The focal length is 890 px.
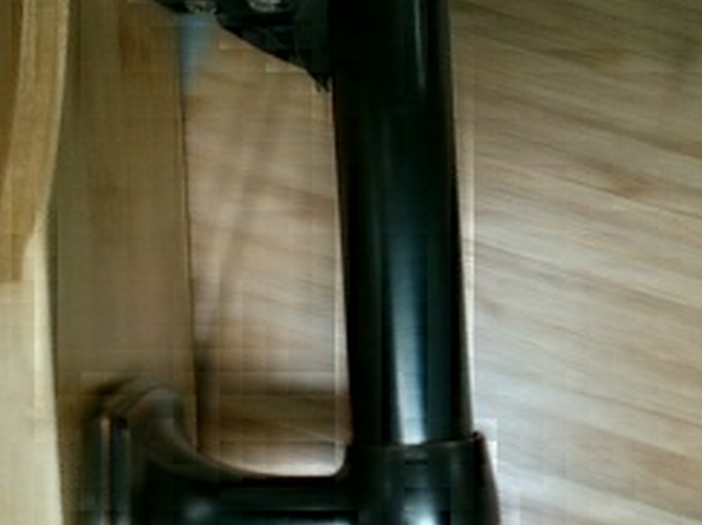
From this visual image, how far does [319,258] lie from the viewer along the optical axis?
0.226 meters

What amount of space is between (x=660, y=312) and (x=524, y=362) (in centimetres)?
3.7

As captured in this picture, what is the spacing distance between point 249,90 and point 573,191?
8.6 cm

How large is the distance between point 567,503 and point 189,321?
4.12 inches

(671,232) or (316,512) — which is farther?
(671,232)

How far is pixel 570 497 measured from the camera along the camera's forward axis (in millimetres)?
223

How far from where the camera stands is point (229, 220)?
22.7 centimetres

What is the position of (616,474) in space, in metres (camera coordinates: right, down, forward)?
(0.067, 0.054, 0.223)

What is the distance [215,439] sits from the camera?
0.736 ft

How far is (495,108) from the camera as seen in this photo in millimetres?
226

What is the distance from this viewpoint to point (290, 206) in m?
0.227

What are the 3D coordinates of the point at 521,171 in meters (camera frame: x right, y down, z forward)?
(0.043, -0.023, 0.226)

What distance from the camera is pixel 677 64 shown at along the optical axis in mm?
225

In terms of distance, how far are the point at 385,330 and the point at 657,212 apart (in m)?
0.125

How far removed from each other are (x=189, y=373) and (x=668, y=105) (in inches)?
5.37

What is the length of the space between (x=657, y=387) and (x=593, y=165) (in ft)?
0.192

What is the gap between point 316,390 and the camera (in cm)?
22.5

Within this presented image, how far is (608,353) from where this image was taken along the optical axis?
0.734 ft

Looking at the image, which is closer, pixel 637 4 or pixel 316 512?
pixel 316 512

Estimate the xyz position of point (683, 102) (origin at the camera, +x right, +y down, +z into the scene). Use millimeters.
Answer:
(84, -41, 225)
